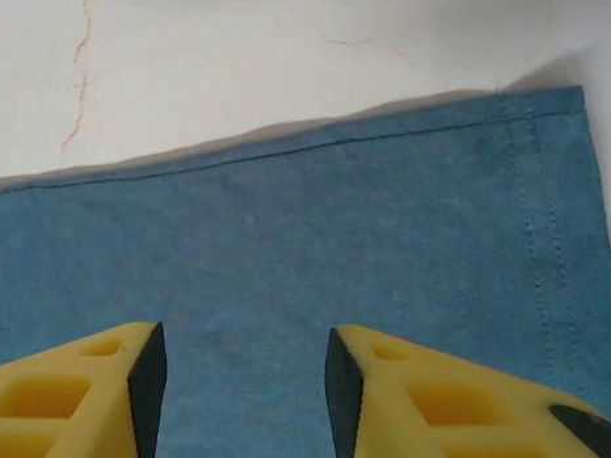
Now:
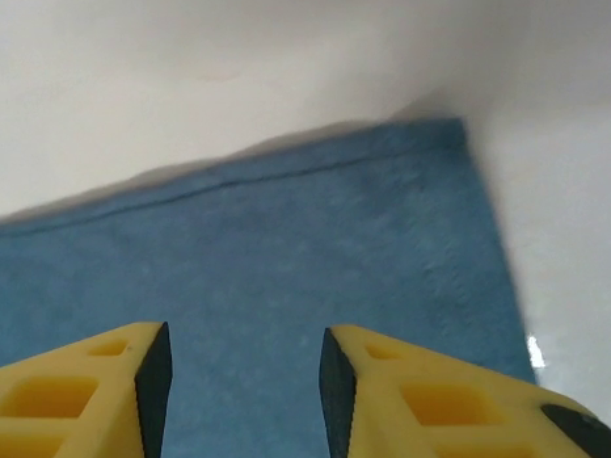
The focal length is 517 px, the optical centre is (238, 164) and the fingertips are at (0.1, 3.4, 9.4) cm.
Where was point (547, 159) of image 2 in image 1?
out of view
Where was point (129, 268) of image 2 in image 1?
[233, 216]
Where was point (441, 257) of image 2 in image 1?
[544, 218]
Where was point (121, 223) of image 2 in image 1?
[233, 173]
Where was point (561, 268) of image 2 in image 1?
out of view
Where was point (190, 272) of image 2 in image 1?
[293, 223]
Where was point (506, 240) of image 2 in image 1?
out of view
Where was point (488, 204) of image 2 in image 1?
[599, 168]
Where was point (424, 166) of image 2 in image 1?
[539, 130]
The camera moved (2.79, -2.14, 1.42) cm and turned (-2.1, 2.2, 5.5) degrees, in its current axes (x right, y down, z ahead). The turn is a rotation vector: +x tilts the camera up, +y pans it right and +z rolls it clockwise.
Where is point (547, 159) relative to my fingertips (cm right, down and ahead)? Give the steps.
Match in image 1: out of view, so can't triangulate
Depth ≈ 11.3 cm
Right of the camera = (x - centre x) · depth / focal length = (547 - 238) · 11.3 / 517 = 6.8 cm
Down from the camera = (y - centre y) · depth / focal length = (159 - 164) · 11.3 / 517 = -0.1 cm
Offset = (right, down, depth) - fingertips = (6.8, -0.1, 11.3) - (0.1, 3.4, 9.4) = (6.7, -3.5, 1.9) cm
If I closed now, would that point be between the fingertips? no
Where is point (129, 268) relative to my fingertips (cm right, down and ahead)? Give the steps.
Match in image 1: (233, 216)
Lens distortion: small
Corrected for the turn = (233, 216) rotated by (2.1, -2.2, -5.5) degrees = (217, 198)
Parallax in x = 217 - 129 = 88 px
Pixels from centre = 217 - 238 = -21 px
Depth = (focal length · move right - pixels from centre · move ahead) / parallax = (517 · 2.79 - (-21) · 1.42) / 88 = (1442.43 - (-29.82)) / 88 = 1472.25 / 88 = 16.7 cm
Right of the camera = (x - centre x) · depth / focal length = (129 - 238) · 16.7 / 517 = -3.5 cm
Down from the camera = (y - centre y) · depth / focal length = (268 - 164) · 16.7 / 517 = 3.4 cm
Offset = (right, down, depth) - fingertips = (-3.5, 3.4, 16.7) - (0.1, 3.4, 9.4) = (-3.6, 0.0, 7.3) cm
If I closed now, would that point be between the fingertips? no
